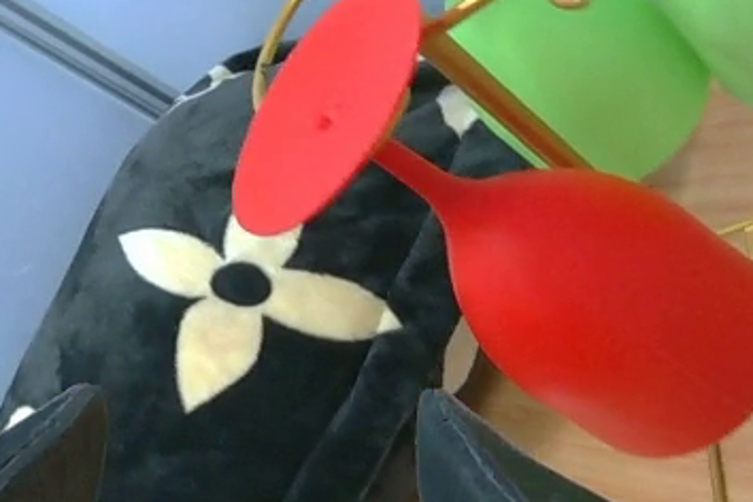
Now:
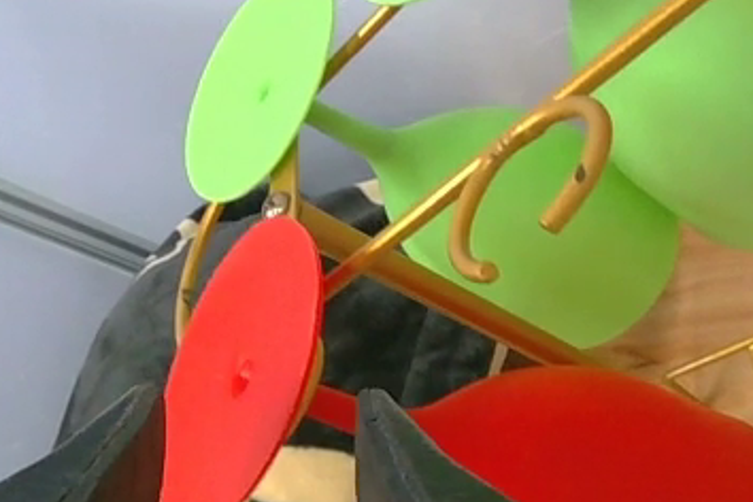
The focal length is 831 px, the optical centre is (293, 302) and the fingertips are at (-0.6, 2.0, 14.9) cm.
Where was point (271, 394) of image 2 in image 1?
[356, 125]
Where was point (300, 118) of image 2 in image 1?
out of view
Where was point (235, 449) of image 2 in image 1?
[312, 176]
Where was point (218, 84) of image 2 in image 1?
out of view
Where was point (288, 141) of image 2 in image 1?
out of view
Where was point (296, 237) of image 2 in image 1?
out of view
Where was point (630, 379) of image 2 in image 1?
[661, 198]
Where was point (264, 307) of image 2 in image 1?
[356, 56]
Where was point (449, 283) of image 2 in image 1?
[500, 86]
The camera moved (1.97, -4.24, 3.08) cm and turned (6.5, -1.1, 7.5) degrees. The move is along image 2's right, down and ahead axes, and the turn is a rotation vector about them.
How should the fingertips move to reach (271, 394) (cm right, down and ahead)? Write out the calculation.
Match in image 1: (356, 125)
Lens distortion: small
With the camera's turn undone = (356, 125) rotated by (-6.5, 1.1, -7.5) degrees = (354, 214)
Shift in y = 214 − 394 = -180 px
Pixels from centre = 214 − 302 = -88 px
Depth = (focal length × move down − pixels from centre × move ahead) ÷ shift = (831 × (-4.24) − (-88) × 3.08) ÷ (-180) = (-3523.44 − (-271.04)) ÷ (-180) = -3252.4 ÷ (-180) = 18.1 cm
Right of the camera = (x − centre x) × depth ÷ focal length = (271 − 293) × 18.1 ÷ 831 = -0.5 cm
Down from the camera = (y − centre y) × depth ÷ focal length = (394 − 302) × 18.1 ÷ 831 = 2.0 cm
Offset = (right, down, depth) − fingertips = (-0.5, 2.0, 18.1) − (-0.6, 2.0, 14.9) = (0.1, 0.0, 3.2) cm
Between the fingers? no
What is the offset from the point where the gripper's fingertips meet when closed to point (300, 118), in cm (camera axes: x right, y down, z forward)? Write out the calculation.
Match in image 1: out of view, so can't triangulate
Estimated depth ≈ 22.4 cm
Right of the camera = (x − centre x) × depth ÷ focal length = (300 − 293) × 22.4 ÷ 831 = 0.2 cm
Down from the camera = (y − centre y) × depth ÷ focal length = (118 − 302) × 22.4 ÷ 831 = -5.0 cm
Offset = (right, down, depth) − fingertips = (0.2, -5.0, 22.4) − (-0.6, 2.0, 14.9) = (0.8, -7.0, 7.5) cm
Between the fingers? no
